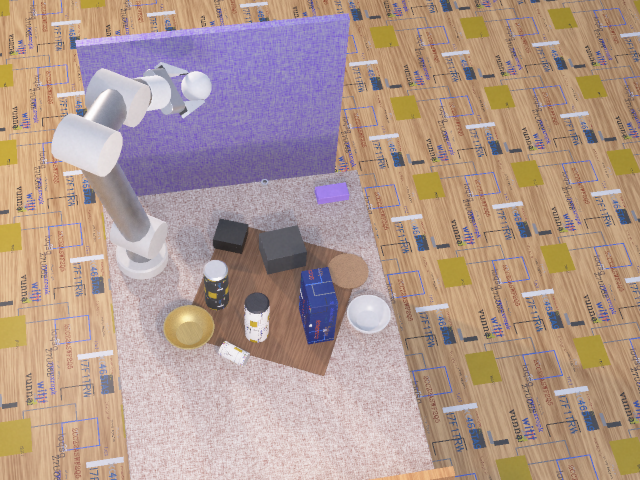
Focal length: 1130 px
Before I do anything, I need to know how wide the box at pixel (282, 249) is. 0.3 ft
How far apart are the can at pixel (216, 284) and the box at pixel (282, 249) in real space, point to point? 0.7 ft
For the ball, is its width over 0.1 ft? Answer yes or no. yes
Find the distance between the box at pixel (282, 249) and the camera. 8.4 ft
